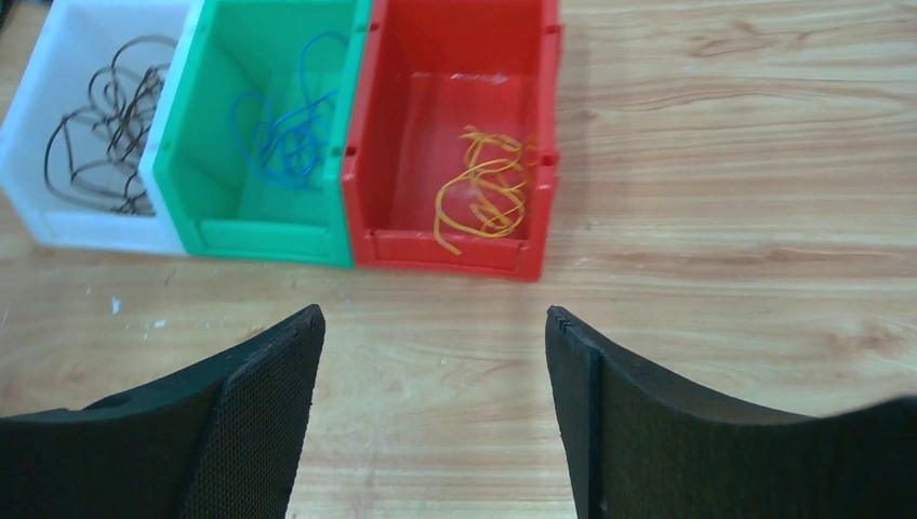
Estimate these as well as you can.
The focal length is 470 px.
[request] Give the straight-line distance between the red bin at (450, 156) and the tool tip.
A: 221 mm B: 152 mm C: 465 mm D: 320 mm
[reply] A
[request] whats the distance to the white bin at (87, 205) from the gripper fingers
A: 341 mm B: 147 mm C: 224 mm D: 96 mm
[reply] A
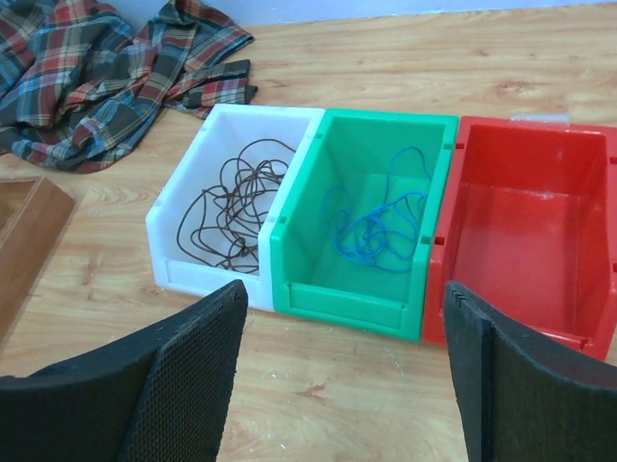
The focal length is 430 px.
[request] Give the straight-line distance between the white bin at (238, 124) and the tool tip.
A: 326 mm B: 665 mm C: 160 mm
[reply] A
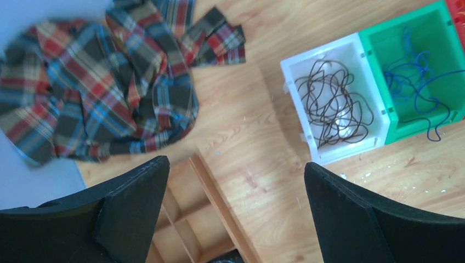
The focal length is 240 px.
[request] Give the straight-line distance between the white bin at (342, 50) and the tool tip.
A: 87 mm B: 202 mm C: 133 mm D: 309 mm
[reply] D
